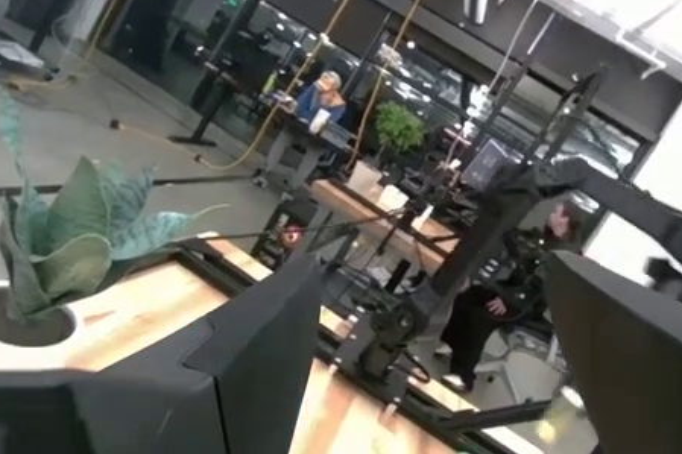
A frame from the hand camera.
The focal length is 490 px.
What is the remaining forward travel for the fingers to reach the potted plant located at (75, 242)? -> Around 20.7 cm to go.
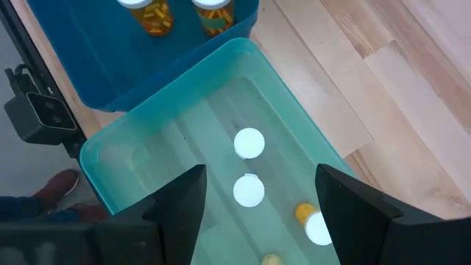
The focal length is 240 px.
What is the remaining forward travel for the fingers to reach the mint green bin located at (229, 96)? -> Around 17.4 cm to go.
